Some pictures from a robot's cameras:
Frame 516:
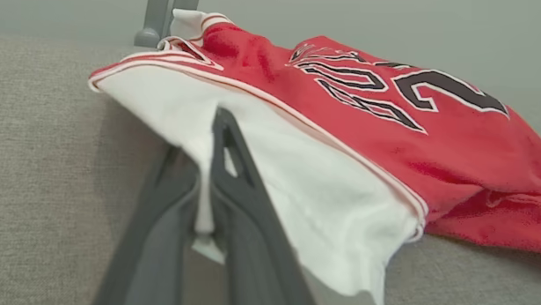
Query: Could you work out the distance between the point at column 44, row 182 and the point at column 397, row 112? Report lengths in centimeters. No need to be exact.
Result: 22
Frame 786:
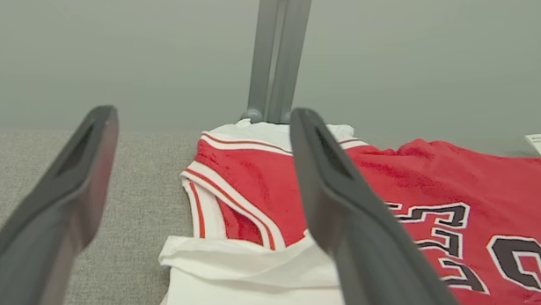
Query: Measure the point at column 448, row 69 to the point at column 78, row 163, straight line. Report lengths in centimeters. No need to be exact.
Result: 80
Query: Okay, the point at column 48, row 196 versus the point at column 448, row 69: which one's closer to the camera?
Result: point at column 48, row 196
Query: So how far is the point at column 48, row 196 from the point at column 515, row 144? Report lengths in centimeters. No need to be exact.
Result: 52
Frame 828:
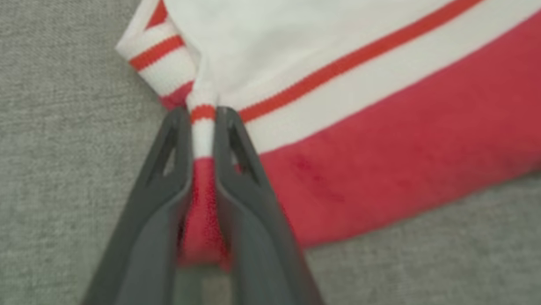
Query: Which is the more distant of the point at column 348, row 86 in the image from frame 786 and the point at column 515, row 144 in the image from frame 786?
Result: point at column 348, row 86 in the image from frame 786
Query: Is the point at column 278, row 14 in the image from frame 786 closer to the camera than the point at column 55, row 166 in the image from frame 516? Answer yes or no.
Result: No.
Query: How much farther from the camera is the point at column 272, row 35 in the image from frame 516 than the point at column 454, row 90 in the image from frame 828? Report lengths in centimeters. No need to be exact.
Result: 62
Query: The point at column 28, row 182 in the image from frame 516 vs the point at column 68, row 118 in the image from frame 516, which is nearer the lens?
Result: point at column 28, row 182 in the image from frame 516
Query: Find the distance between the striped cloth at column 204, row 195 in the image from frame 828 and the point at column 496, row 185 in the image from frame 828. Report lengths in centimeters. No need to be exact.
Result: 6
